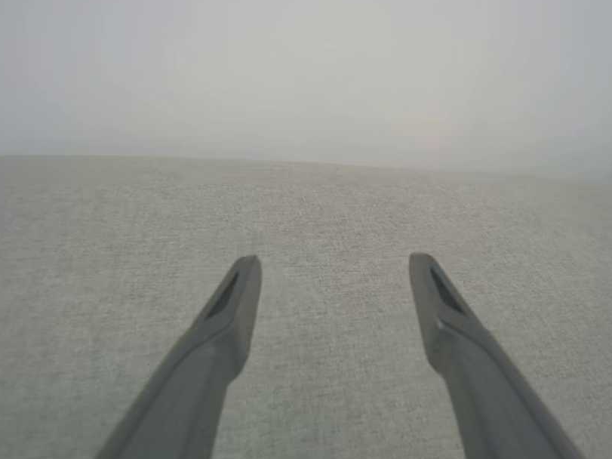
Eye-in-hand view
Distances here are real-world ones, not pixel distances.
Q: distance between the spot at (x=28, y=450) and the spot at (x=336, y=454)?
=> About 12.7 cm, straight-line.
Camera distance of the spot at (x=28, y=450)?
=> I'd estimate 16.2 cm.
Taking the spot at (x=367, y=349) as the reference, how far behind it is the spot at (x=158, y=82) in depth?
=> Something like 22.5 cm.
